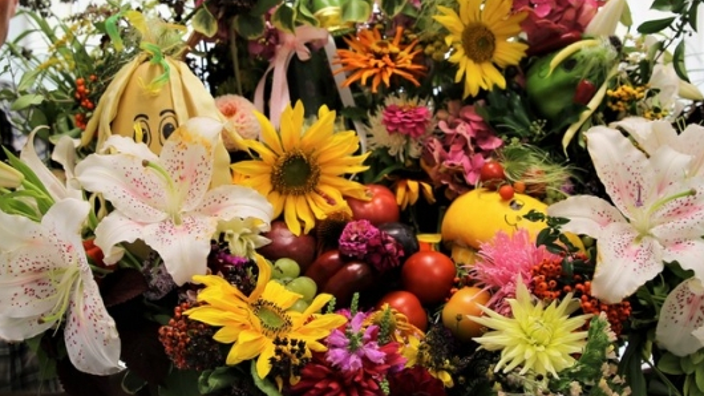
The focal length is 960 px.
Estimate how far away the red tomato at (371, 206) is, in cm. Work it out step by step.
Edges: (348, 204), (398, 204)
Physical span ≈ 5.2 cm
Span in pixels = 398 − 348 = 50 px
Distance from the camera = focal length × physical span ÷ span in pixels = 960 × 5.2 ÷ 50 = 99.8 cm
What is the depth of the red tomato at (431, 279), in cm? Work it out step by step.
Edges: (407, 258), (449, 295)
Physical span ≈ 5.5 cm
Span in pixels = √((449 − 407)² + (295 − 258)²) = 56 px
Distance from the camera = focal length × physical span ÷ span in pixels = 960 × 5.5 ÷ 56 = 94.3 cm
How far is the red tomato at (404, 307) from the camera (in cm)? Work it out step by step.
Edges: (379, 300), (427, 324)
Physical span ≈ 5.2 cm
Span in pixels = √((427 − 379)² + (324 − 300)²) = 54 px
Distance from the camera = focal length × physical span ÷ span in pixels = 960 × 5.2 ÷ 54 = 92.4 cm
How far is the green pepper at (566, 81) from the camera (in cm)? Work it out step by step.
Edges: (606, 39), (537, 112)
Physical span ≈ 11.3 cm
Span in pixels = √((606 − 537)² + (112 − 39)²) = 100 px
Distance from the camera = focal length × physical span ÷ span in pixels = 960 × 11.3 ÷ 100 = 108.5 cm
